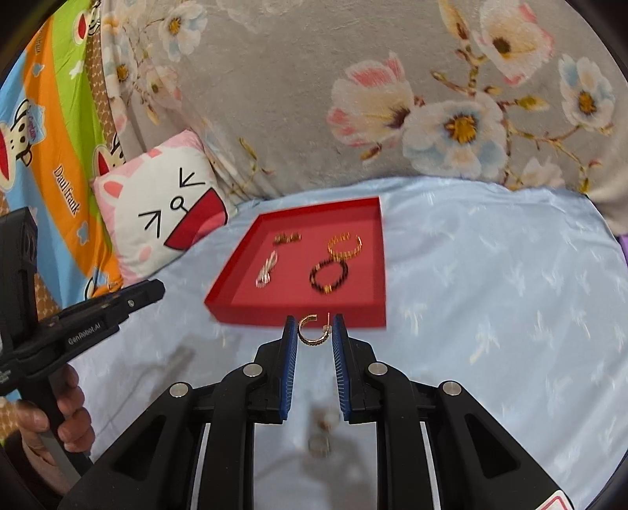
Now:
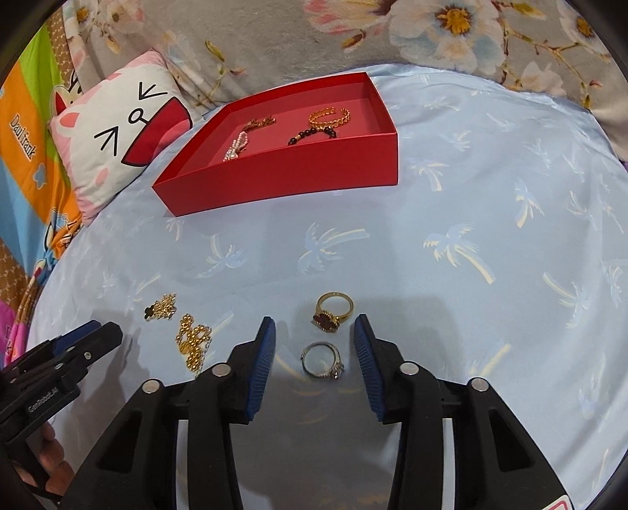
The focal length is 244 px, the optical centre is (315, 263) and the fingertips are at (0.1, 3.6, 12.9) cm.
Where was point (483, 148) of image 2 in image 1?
[466, 282]
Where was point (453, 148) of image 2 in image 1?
[440, 285]
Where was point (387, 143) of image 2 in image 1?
[378, 307]
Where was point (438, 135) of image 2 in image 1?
[430, 268]
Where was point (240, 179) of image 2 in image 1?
[273, 315]
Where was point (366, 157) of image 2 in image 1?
[363, 314]
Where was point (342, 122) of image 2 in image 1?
[355, 253]
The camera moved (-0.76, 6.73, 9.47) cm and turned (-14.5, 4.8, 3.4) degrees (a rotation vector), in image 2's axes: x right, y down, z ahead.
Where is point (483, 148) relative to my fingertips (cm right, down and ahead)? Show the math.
In image 1: (466, 282)
Lens distortion: too large to triangulate
Estimated depth ≈ 19.5 cm
Right of the camera ≈ 18.2 cm
Down from the camera ≈ -12.5 cm
From the fingertips = (right, down, depth) − fingertips = (18.2, -12.5, 19.5) − (0.1, 3.6, 12.9) = (18.1, -16.1, 6.6) cm
Between the fingers? no
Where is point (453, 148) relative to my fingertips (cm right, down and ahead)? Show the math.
In image 1: (440, 285)
Lens distortion: too large to triangulate
Estimated depth ≈ 20.7 cm
Right of the camera ≈ 14.6 cm
Down from the camera ≈ -12.2 cm
From the fingertips = (right, down, depth) − fingertips = (14.6, -12.2, 20.7) − (0.1, 3.6, 12.9) = (14.5, -15.8, 7.8) cm
Between the fingers? no
